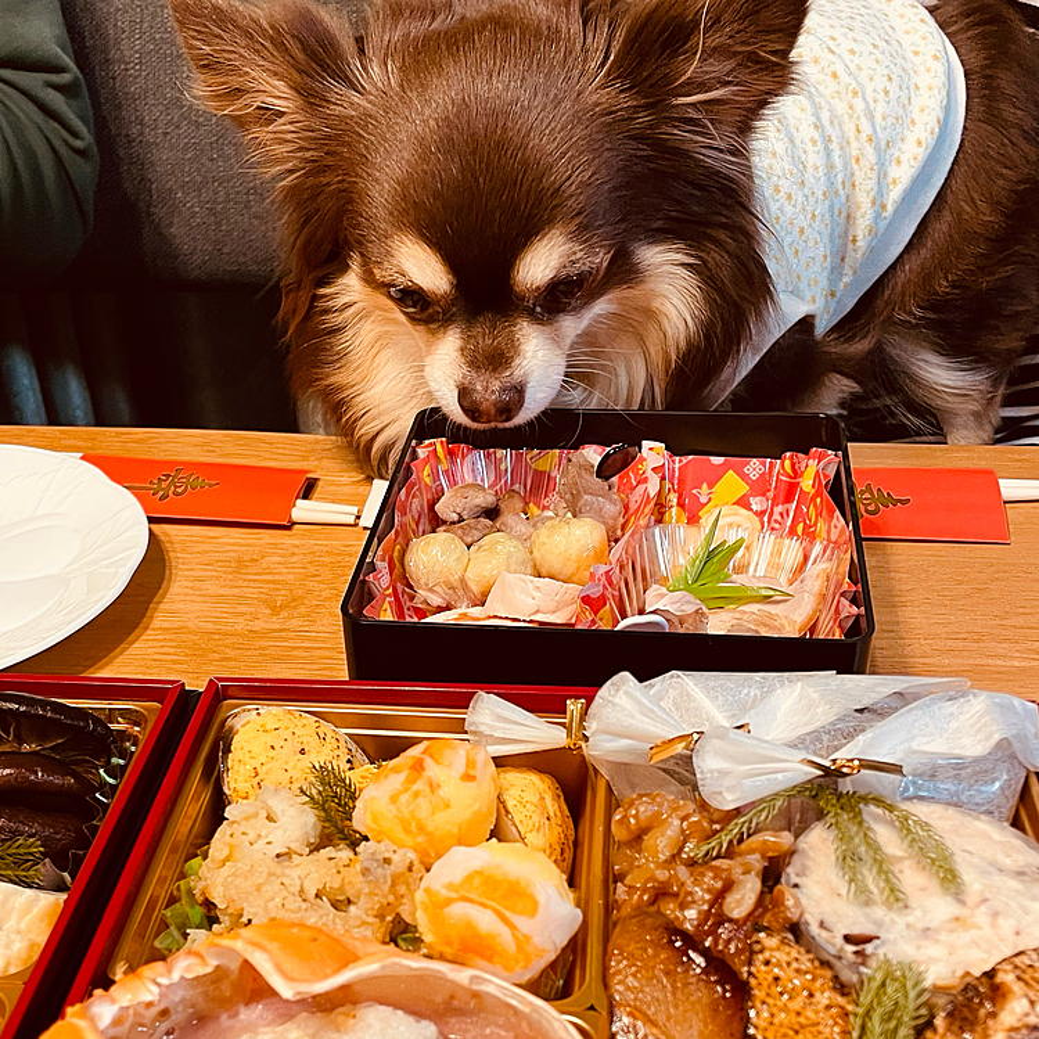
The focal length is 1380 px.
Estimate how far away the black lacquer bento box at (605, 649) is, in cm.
38.6
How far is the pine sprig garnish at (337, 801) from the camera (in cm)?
33.7
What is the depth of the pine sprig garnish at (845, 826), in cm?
32.0
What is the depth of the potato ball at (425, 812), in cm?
32.5
